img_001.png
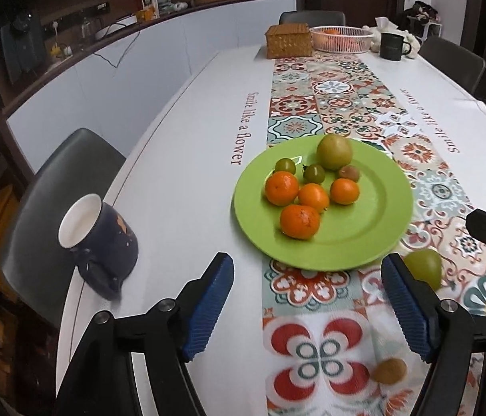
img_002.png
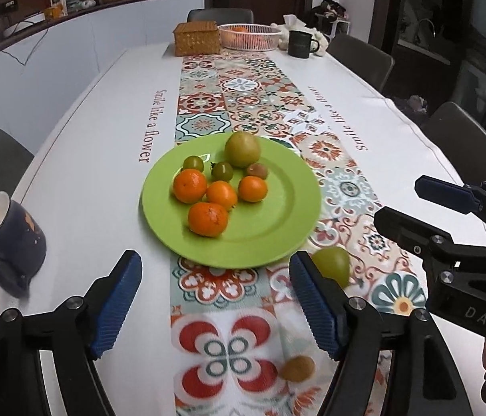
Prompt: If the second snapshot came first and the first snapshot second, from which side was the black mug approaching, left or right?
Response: left

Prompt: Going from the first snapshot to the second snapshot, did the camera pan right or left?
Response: right

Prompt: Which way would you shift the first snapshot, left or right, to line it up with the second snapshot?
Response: left

